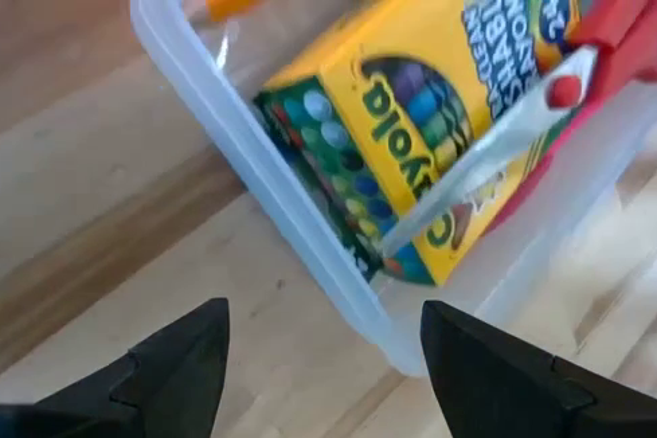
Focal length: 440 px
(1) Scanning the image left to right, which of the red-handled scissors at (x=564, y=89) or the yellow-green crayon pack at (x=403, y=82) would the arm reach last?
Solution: The red-handled scissors.
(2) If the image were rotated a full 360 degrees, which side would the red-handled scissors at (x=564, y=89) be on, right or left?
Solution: Right.
